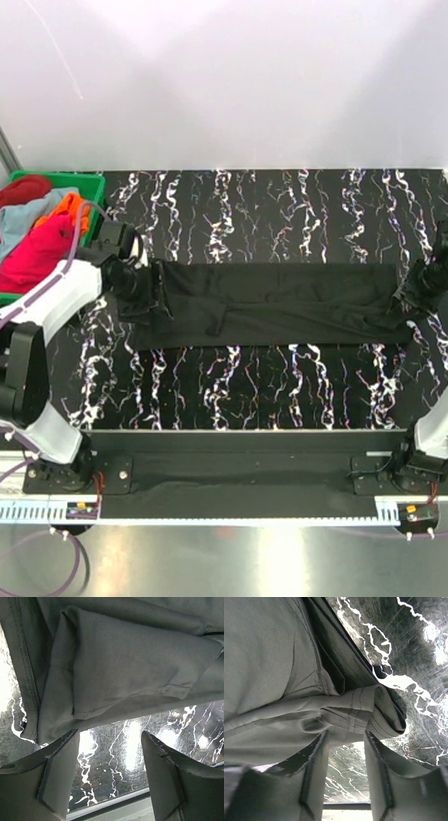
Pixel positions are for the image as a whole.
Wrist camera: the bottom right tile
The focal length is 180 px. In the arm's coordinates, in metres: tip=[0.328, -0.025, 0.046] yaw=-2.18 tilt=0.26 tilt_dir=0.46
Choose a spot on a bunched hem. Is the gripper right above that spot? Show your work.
Bunched hem: pixel (358, 706)
Spot straight below the gripper: (351, 718)
Gap right in the image ≈ 0.006 m
Gap up in the image ≈ 0.013 m
Image right, in the arm's axes = (cos(yaw), sin(yaw)) = (cos(-2.18), sin(-2.18)) = (-0.572, -0.820)
Image up, in the arm's axes = (-sin(yaw), cos(yaw)) = (0.820, -0.572)
Move = gap right · image right + gap up · image up = 0.006 · (-0.572, -0.820) + 0.013 · (0.820, -0.572) = (0.007, -0.012) m
Target = tip + move = (0.328, -0.025) + (0.007, -0.012) = (0.335, -0.037) m
Distance to move = √(0.007² + (-0.012)²) = 0.014 m
Lined up (within 0.02 m)? 0.014 < 0.02, so yes
